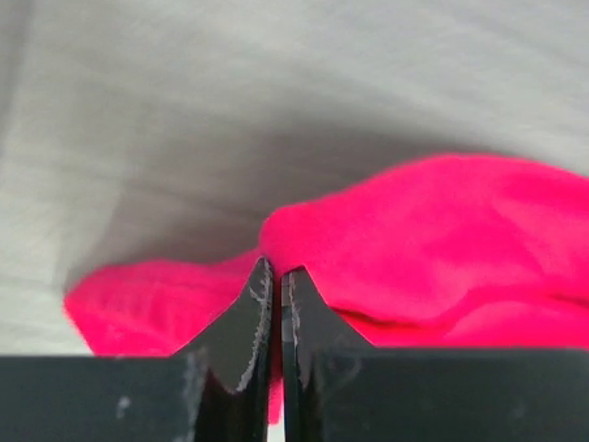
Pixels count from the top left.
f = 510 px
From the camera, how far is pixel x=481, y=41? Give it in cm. 33.0 cm
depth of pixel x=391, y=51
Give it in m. 0.313 m
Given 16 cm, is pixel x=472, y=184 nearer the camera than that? no
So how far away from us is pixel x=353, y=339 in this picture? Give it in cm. 8.9 cm
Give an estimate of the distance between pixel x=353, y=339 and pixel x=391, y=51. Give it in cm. 26.2 cm
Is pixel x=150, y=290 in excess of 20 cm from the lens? yes
